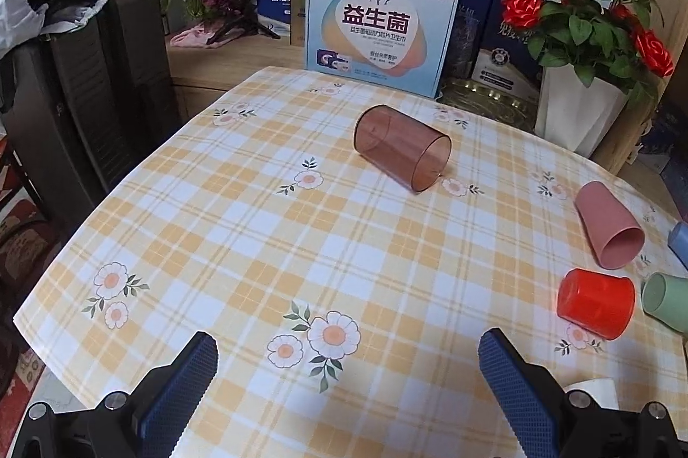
<question>I'm curious how long the brown translucent cup at (408, 149) is. Give it in centimeters. Number only.</question>
<answer>10.7</answer>
<question>How far back from the lens is the white pot? Give it in centimeters. Number only.</question>
<answer>40.1</answer>
<question>Is the brown translucent cup at (408, 149) or the red cup at (595, 301) the nearer one?</question>
<answer>red cup</answer>
